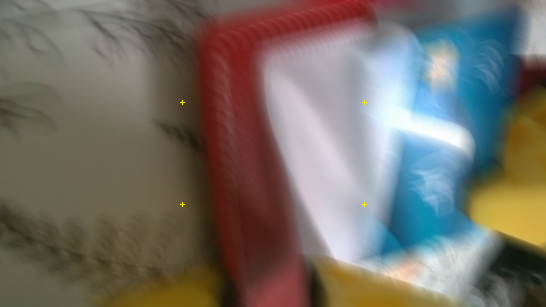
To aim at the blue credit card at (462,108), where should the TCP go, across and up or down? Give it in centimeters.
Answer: Right 5.9 cm / up 3.5 cm.
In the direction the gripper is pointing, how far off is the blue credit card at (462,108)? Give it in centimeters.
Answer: ~3.4 cm.
